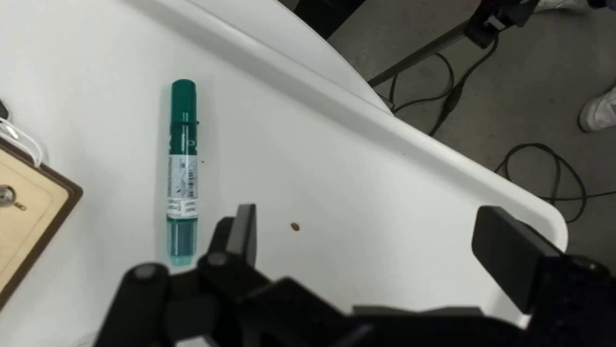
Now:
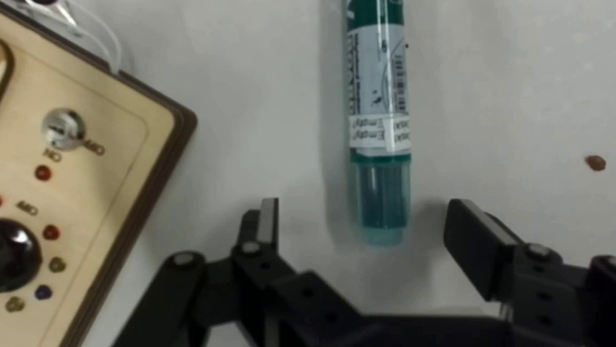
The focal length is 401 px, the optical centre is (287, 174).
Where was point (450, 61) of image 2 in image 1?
[224, 172]
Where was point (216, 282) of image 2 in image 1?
on the gripper
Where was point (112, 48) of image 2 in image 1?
[37, 154]
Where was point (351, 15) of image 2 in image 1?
[169, 147]
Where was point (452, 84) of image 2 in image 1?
[225, 183]
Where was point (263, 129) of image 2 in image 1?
[121, 200]
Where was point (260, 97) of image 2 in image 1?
[121, 182]
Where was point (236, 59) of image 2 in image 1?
[109, 162]
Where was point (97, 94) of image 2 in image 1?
[25, 178]
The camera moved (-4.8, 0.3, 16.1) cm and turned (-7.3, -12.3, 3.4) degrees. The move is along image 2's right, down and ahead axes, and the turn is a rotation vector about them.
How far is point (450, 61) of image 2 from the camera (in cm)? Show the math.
In image 1: (224, 172)
Lens distortion: small
Corrected for the turn = (224, 172) rotated by (7.3, 12.3, -3.4) degrees = (309, 122)
Parallax in x = 309 - 450 = -141 px
Pixels from centre = 309 - 287 = 22 px
Depth = (focal length * move right - pixels from centre * move ahead) / parallax = (401 * (-4.8) - 22 * 16.1) / (-141) = (-1924.8 - 354.2) / (-141) = -2279 / (-141) = 16.2 cm
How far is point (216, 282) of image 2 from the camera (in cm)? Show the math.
In image 1: it moves with the camera, so can't triangulate
Estimated depth ≈ 11.2 cm
